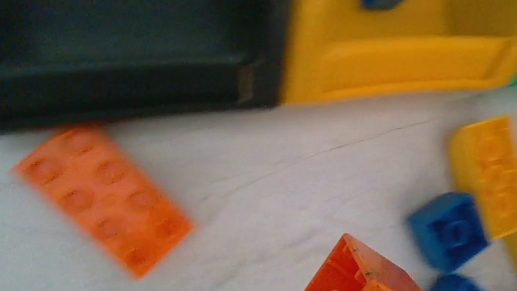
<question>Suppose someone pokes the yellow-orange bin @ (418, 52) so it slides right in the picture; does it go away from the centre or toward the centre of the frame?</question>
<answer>away from the centre</answer>
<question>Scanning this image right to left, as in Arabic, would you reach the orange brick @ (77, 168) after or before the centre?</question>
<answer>after</answer>
